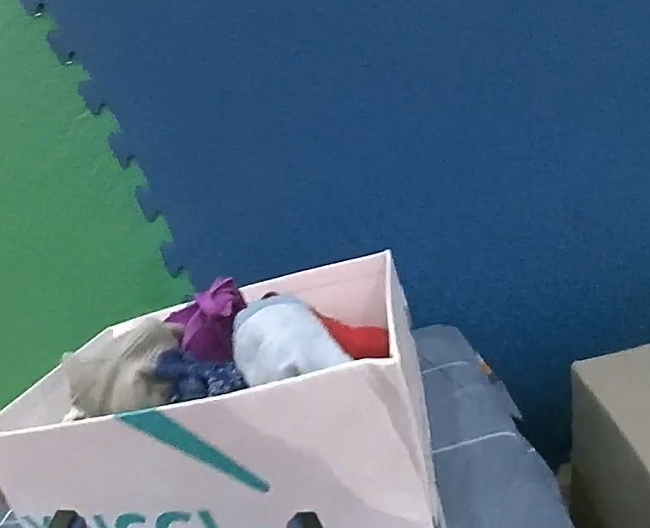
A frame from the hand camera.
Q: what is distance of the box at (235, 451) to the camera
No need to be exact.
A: 25 centimetres.
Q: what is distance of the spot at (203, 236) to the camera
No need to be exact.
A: 60 centimetres.
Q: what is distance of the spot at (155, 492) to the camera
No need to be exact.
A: 26 centimetres.
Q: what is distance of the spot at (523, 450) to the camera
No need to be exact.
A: 32 centimetres.
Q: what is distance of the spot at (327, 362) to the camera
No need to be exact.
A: 27 centimetres.
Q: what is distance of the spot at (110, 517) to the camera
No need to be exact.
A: 27 centimetres.
